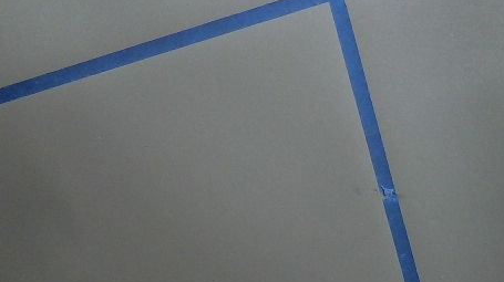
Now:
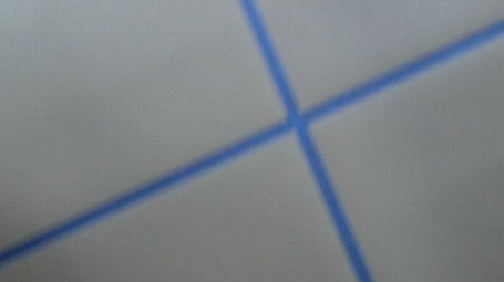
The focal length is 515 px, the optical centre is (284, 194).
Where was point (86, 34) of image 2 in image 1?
out of view
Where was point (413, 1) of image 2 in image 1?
out of view
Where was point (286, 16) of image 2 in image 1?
out of view
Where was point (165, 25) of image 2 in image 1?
out of view
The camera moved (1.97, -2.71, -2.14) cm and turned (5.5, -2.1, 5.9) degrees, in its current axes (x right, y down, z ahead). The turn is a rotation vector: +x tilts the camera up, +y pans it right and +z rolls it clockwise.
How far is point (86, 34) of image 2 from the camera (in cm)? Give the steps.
In image 1: out of view, so can't triangulate
Depth by eye ≈ 37.8 cm
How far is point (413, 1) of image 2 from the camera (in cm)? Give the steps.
In image 1: out of view, so can't triangulate
Depth by eye ≈ 35.9 cm
